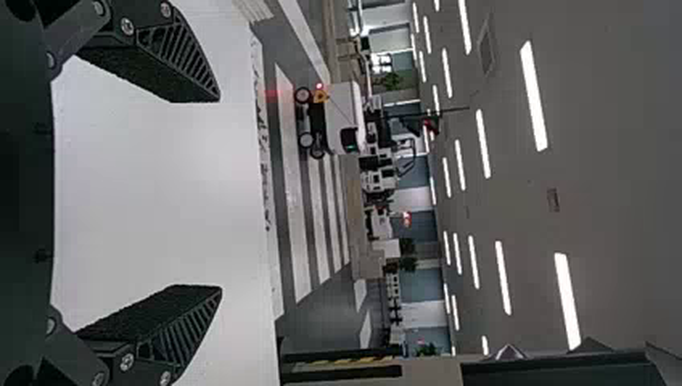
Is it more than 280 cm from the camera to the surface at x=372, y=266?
Yep.
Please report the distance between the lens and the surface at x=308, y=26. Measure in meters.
The surface at x=308, y=26 sits about 5.060 m away.
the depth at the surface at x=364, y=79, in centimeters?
About 949.0 cm.
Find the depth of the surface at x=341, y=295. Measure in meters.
It's about 5.277 m away.
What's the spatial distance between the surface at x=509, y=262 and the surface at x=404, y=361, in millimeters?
Roughly 3723 mm.
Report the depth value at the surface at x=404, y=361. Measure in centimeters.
It's 272.0 cm away.
